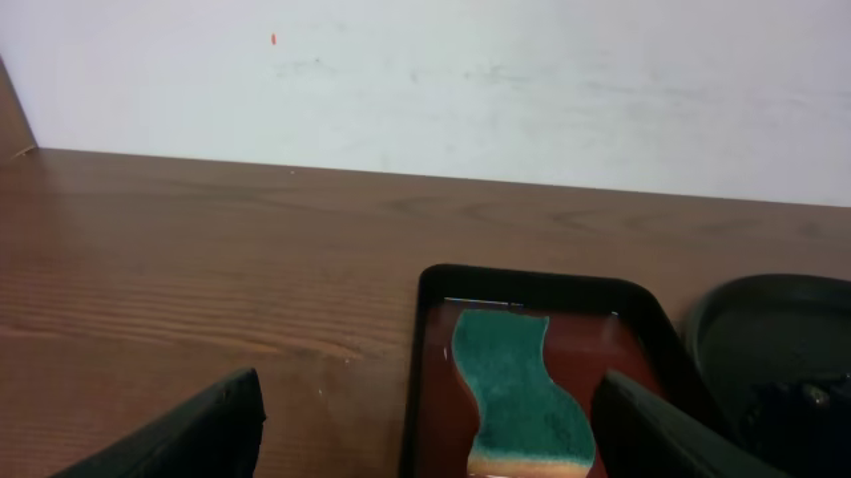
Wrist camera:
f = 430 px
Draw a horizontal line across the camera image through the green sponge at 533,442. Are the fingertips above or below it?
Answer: above
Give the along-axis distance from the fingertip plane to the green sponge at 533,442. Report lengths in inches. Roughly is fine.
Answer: ~4 in
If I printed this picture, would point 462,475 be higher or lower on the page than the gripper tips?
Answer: lower
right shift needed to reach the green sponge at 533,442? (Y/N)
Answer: Y
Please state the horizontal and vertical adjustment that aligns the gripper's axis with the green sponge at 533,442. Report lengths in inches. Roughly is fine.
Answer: 2 in right; 5 in down
